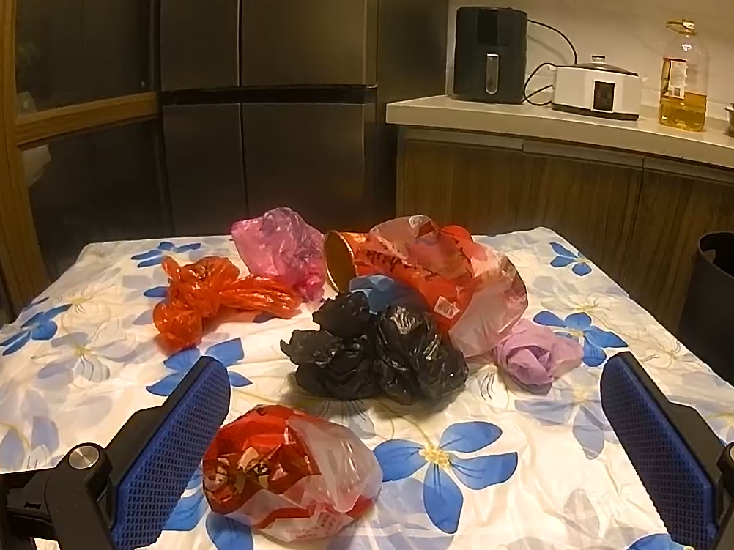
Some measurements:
- measured depth of the purple wad at pixel (x=533, y=355): 35.5cm.
- max dimension of the black bag at pixel (x=379, y=355): 13.0cm.
- the pink bag at pixel (x=280, y=245) major axis length: 11.3cm.
- width (the black bag at pixel (x=379, y=355)): 6.8cm.
- closer: the orange bag at pixel (x=211, y=300) or the fridge at pixel (x=269, y=0): The orange bag.
- the large red printed bag at pixel (x=445, y=271) vs the pink bag at pixel (x=280, y=245) closest: The large red printed bag.
